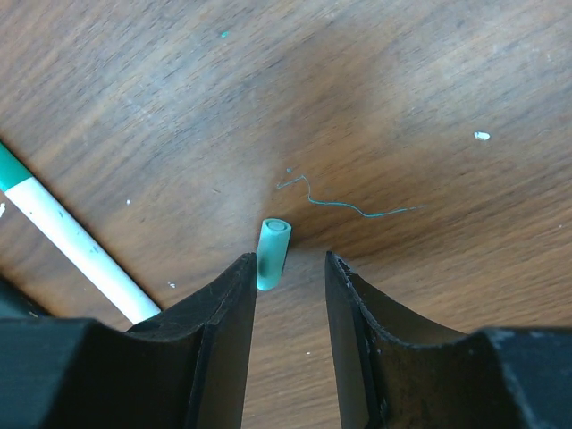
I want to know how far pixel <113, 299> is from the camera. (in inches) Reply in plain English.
The z-distance from the camera to pixel <113, 299> is 6.7 in.
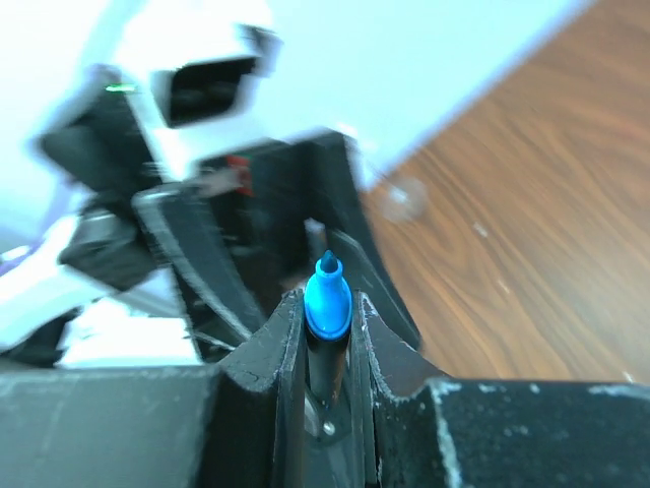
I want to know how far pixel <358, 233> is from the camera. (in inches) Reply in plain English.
The z-distance from the camera to pixel <358, 233> is 8.3 in.
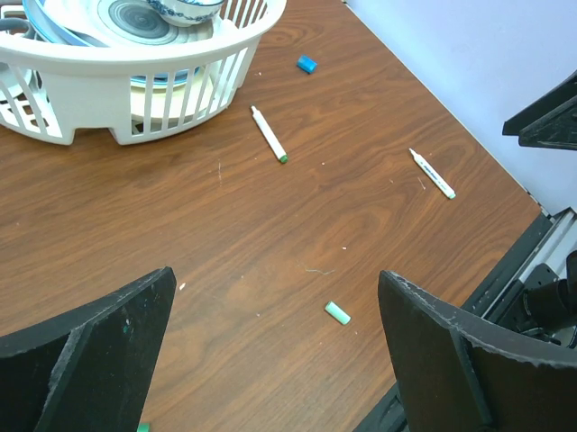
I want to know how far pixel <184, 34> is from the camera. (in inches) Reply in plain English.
The z-distance from the camera to pixel <184, 34> is 18.5 in.
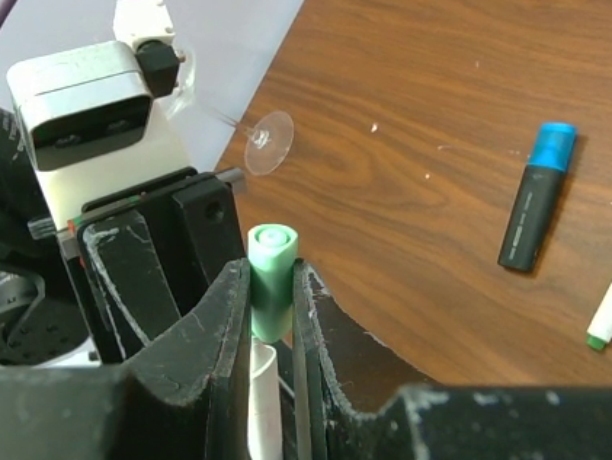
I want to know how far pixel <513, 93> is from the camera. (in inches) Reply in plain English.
The z-distance from the camera to pixel <513, 93> is 17.7 in.
